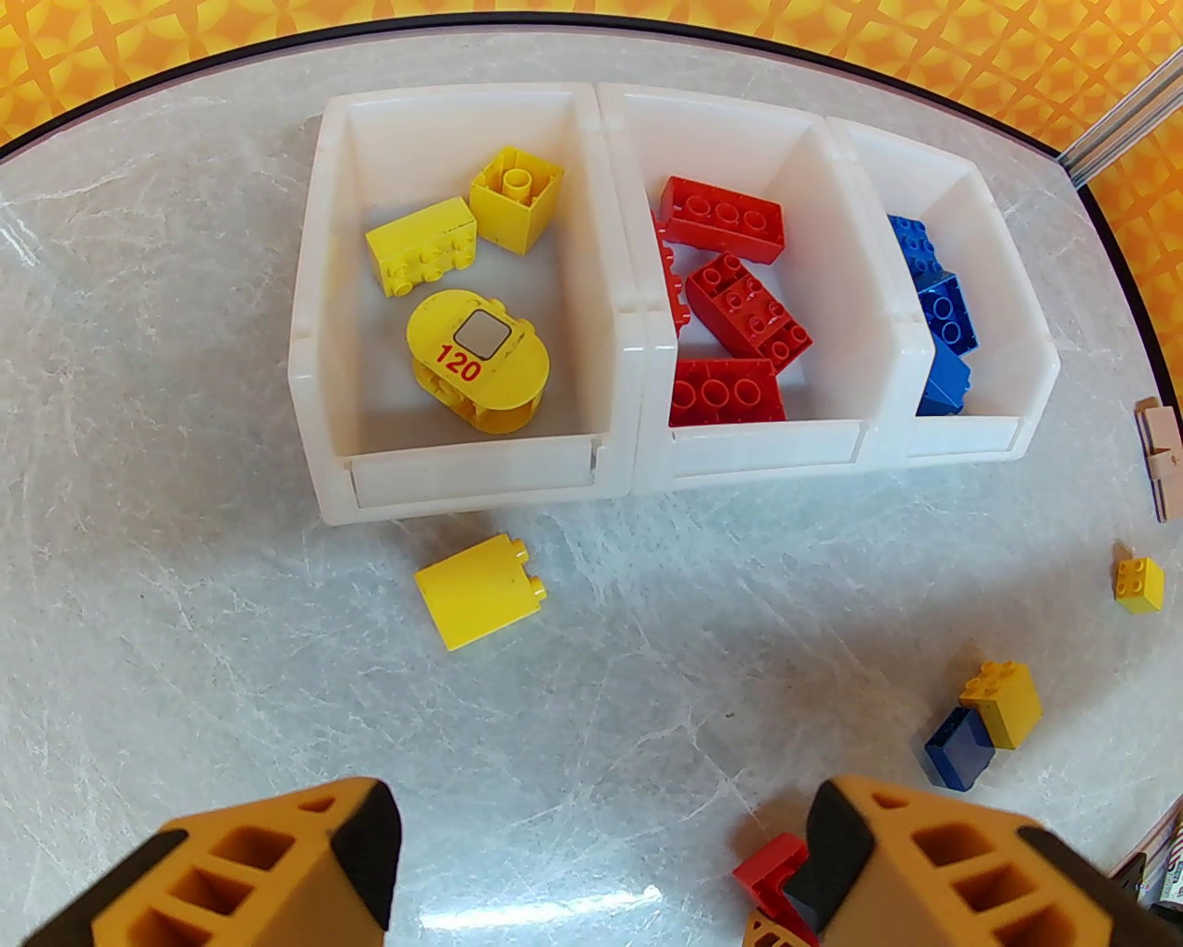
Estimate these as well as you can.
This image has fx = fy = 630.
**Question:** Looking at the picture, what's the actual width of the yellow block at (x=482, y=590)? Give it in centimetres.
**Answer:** I'd estimate 3.8 centimetres.

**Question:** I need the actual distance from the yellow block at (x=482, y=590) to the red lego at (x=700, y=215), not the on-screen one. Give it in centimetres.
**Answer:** I'd say 20.9 centimetres.

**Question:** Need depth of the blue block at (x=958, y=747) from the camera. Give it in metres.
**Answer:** Somewhere near 0.263 metres.

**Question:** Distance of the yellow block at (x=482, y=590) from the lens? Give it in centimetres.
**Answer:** Maybe 22.6 centimetres.

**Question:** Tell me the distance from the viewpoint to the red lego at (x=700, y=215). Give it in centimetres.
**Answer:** It's 28.6 centimetres away.

